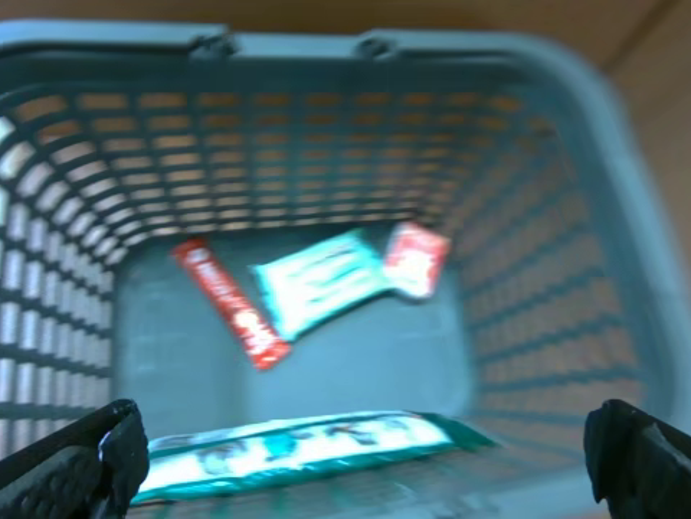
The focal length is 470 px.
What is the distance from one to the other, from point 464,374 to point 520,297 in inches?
4.82

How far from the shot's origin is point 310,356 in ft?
1.562

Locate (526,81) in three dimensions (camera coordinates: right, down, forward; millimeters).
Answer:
(138, -135, 347)

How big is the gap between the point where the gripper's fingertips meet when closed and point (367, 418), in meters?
0.316

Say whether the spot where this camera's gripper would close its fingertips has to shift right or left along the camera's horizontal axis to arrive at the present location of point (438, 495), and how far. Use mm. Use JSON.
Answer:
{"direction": "right", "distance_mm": 42}

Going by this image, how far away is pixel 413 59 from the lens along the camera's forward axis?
1.052 feet

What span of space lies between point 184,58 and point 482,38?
0.207 metres

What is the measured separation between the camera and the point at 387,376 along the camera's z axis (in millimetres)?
479

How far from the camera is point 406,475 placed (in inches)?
11.34

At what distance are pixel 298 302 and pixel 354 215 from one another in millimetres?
110

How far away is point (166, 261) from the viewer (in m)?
0.490

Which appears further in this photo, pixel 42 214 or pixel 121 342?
pixel 121 342

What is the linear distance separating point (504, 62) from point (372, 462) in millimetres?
303

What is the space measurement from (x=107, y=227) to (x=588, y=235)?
397 millimetres

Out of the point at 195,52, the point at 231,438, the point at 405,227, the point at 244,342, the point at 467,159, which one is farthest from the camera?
the point at 405,227

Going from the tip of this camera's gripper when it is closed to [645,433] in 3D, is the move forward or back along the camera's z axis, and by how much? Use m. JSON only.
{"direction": "back", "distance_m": 0.017}

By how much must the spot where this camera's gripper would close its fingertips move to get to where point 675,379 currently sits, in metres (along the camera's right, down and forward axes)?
(0.190, 0.037, 0.166)

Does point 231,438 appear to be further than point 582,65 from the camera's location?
Yes

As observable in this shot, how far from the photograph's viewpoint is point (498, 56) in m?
0.335

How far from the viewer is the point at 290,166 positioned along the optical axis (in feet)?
1.336

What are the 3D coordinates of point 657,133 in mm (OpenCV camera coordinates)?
(427, -173, 612)

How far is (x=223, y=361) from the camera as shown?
46.4 centimetres

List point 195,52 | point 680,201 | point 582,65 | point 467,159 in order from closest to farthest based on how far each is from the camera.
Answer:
1. point 195,52
2. point 582,65
3. point 467,159
4. point 680,201

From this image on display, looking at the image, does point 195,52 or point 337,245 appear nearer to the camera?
point 195,52

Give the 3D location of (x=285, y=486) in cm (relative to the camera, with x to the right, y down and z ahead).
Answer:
(-3.9, 15.1, 31.2)

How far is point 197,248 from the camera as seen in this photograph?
49.2 cm

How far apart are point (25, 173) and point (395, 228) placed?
1.106 ft
